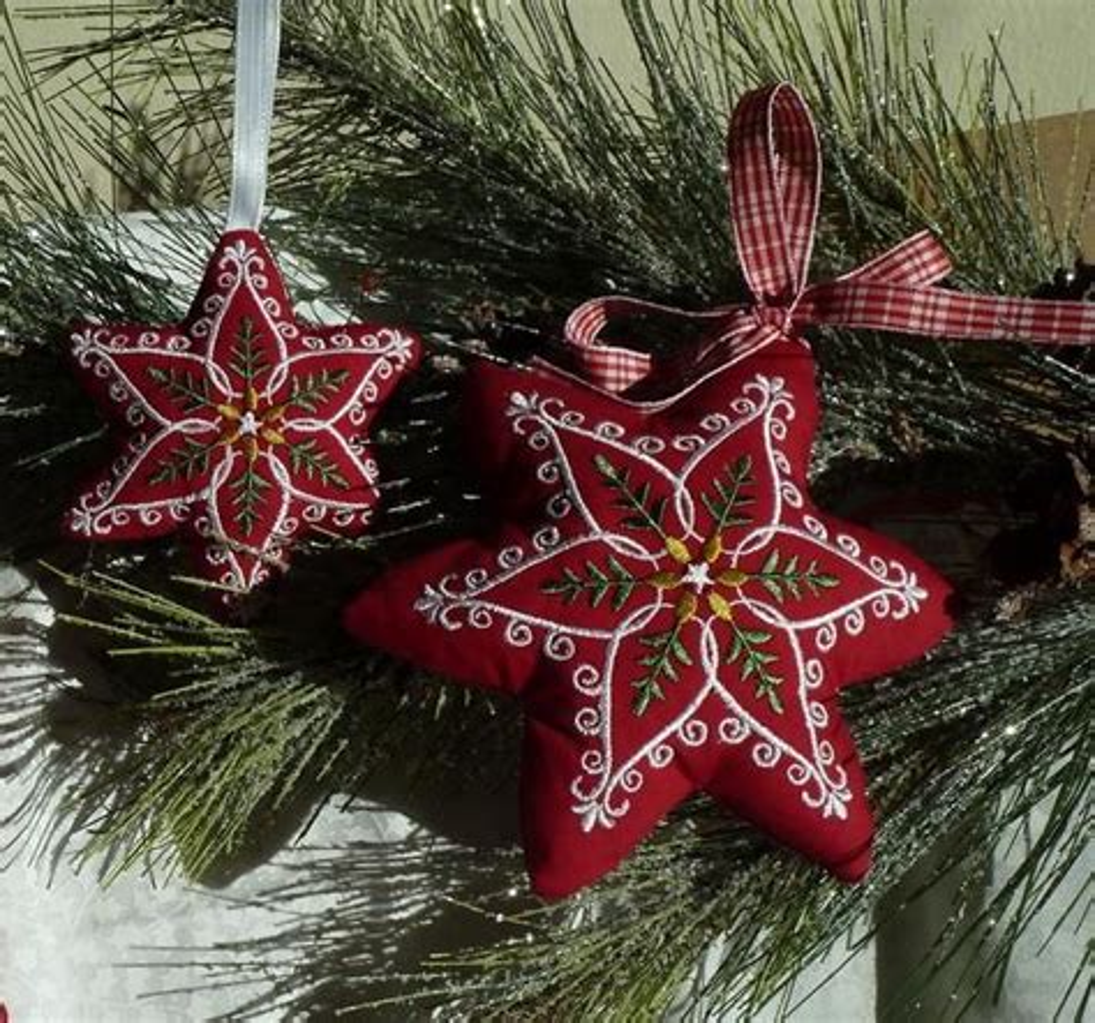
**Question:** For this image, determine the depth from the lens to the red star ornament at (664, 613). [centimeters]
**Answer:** 56.2 cm.

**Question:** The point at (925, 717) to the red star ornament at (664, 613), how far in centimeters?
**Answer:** 7.5 cm.

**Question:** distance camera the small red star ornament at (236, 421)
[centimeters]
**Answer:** 60.0 cm.

